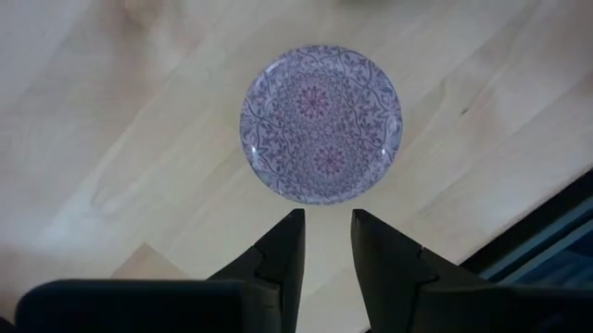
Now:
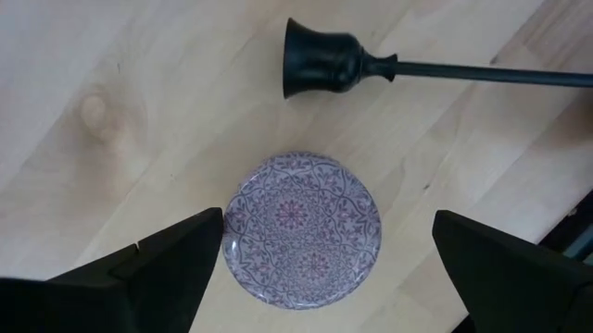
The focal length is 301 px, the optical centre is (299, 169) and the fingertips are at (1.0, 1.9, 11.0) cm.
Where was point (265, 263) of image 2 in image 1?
[282, 150]
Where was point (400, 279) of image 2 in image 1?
[421, 204]
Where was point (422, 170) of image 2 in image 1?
[463, 93]
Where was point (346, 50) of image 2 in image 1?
out of view
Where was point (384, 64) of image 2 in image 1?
out of view
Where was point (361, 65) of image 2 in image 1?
out of view
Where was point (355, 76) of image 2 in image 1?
out of view
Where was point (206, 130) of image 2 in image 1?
[245, 25]
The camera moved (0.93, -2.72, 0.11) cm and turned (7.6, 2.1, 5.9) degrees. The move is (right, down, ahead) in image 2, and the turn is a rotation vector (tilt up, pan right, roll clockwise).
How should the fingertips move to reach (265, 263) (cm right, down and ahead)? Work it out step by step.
Match in image 1: (282, 150)
Lens distortion: small
With the camera's turn undone = (282, 150) rotated by (-7.6, -2.1, -5.9) degrees = (271, 192)
Shift in y = 192 - 263 = -71 px
Pixels from centre = 192 - 169 = 23 px
Depth = (focal length * move down - pixels from centre * move ahead) / shift = (301 * (-2.72) - 23 * 0.11) / (-71) = (-818.72 - 2.53) / (-71) = -821.25 / (-71) = 11.6 cm
Right of the camera = (x - centre x) * depth / focal length = (265 - 299) * 11.6 / 301 = -1.3 cm
Down from the camera = (y - centre y) * depth / focal length = (263 - 169) * 11.6 / 301 = 3.6 cm
From the fingertips = (right, down, depth) - fingertips = (-1.3, 3.6, 11.6) - (1.0, 1.9, 11.0) = (-2.3, 1.7, 0.6) cm
Between the fingers? no
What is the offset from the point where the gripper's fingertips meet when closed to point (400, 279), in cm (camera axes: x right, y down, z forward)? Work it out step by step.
Match in image 1: (421, 204)
Lens distortion: small
With the camera's turn undone = (421, 204) rotated by (-7.6, -2.1, -5.9) degrees = (416, 232)
Shift in y = 232 - 279 = -47 px
Pixels from centre = 232 - 169 = 63 px
Depth = (focal length * move down - pixels from centre * move ahead) / shift = (301 * (-2.72) - 63 * 0.11) / (-47) = (-818.72 - 6.93) / (-47) = -825.65 / (-47) = 17.6 cm
Right of the camera = (x - centre x) * depth / focal length = (400 - 299) * 17.6 / 301 = 5.9 cm
Down from the camera = (y - centre y) * depth / focal length = (279 - 169) * 17.6 / 301 = 6.4 cm
From the fingertips = (right, down, depth) - fingertips = (5.9, 6.4, 17.6) - (1.0, 1.9, 11.0) = (4.9, 4.5, 6.6) cm
Between the fingers? no
